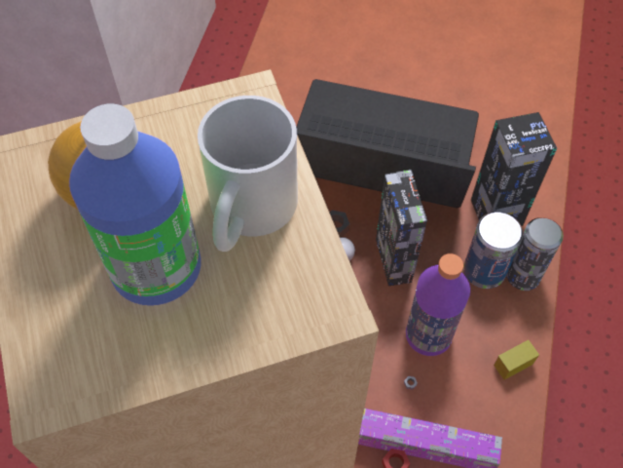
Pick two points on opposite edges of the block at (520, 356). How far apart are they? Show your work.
Actual size ~ 6.2 cm
Endpoints: (496, 370), (535, 349)
Size in pixels = sqrt((535 - 496)**2 + (370 - 349)**2) = 44 px
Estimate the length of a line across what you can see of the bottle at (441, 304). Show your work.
Actual size ~ 6.6 cm
Endpoints: (415, 296), (463, 312)
Size in pixels = sqrt((463 - 415)**2 + (312 - 296)**2) = 51 px
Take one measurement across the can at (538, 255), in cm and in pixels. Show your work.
Actual size ~ 5.0 cm
Endpoints: (519, 246), (550, 262)
Size in pixels = sqrt((550 - 519)**2 + (262 - 246)**2) = 35 px
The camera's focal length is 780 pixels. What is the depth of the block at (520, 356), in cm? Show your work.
Depth = focal length * actual size / size in pixels = 780 * 6.2 / 44 = 109.9 cm
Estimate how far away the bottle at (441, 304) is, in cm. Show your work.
Depth = focal length * actual size / size in pixels = 780 * 6.6 / 51 = 100.9 cm
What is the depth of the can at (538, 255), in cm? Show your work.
Depth = focal length * actual size / size in pixels = 780 * 5.0 / 35 = 111.4 cm
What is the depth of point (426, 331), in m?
1.08
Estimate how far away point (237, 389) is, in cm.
55.4
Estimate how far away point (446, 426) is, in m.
1.04
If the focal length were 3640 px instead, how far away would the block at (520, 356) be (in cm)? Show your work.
Depth = focal length * actual size / size in pixels = 3640 * 6.2 / 44 = 512.9 cm
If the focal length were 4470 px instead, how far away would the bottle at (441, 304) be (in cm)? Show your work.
Depth = focal length * actual size / size in pixels = 4470 * 6.6 / 51 = 578.5 cm
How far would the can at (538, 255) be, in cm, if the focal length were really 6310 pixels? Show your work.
Depth = focal length * actual size / size in pixels = 6310 * 5.0 / 35 = 901.4 cm
